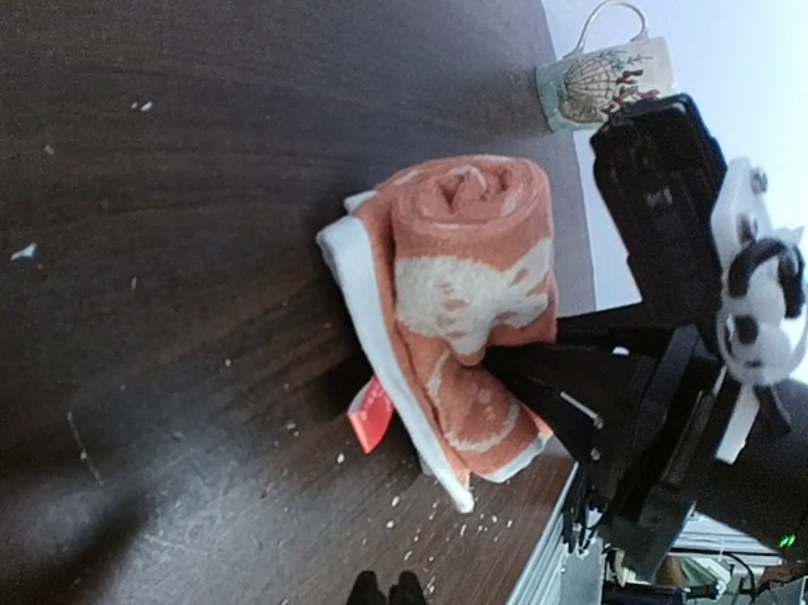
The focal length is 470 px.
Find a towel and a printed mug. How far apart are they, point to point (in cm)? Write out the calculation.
Towel: at (440, 256), depth ≈ 13.9 cm
Printed mug: at (583, 88), depth ≈ 37.3 cm
Gap across the image ≈ 27.9 cm
Depth gap = 37.3 − 13.9 = 23.4 cm
Total distance = √(gap across the image² + depth gap²) = √(27.9² + 23.4²) = 36.4 cm
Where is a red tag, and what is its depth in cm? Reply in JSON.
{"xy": [371, 411], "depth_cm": 15.1}
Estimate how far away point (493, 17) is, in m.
0.31
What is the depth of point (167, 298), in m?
0.11
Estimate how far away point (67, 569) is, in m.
0.08
